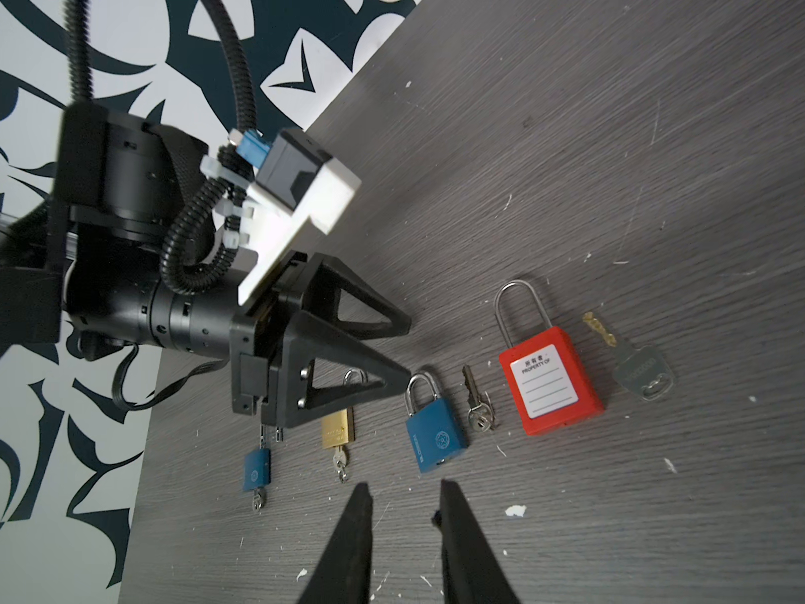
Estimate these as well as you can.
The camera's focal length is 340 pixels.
<question>Would the silver key located at x=339, y=460 need a longer hook than the red padlock located at x=551, y=386 to pull it in to the camera?</question>
<answer>yes</answer>
<question>If the small key located at x=641, y=372 were moved halfway toward the blue padlock located at x=433, y=429, would it then be right of the blue padlock located at x=433, y=429 in the camera's view?</question>
<answer>yes</answer>
<question>If this photo were mirrored by mistake, on which side of the small key located at x=641, y=372 would the silver key located at x=339, y=460 appear, left or right?</question>
<answer>right</answer>
<question>A list of the two items meant to run from left to right was accidentally written right to left. Which item heads that mistaken list, the silver key located at x=339, y=460 or the red padlock located at x=551, y=386?</question>
<answer>the red padlock</answer>
<question>Towing the silver key located at x=339, y=460 and the small key located at x=641, y=372 away from the lens together, is the silver key located at x=339, y=460 the trailing one?</question>
<answer>no</answer>
<question>When adding a border on one side to centre the red padlock located at x=551, y=386, which side is left without a border, right or left?</question>
<answer>left</answer>
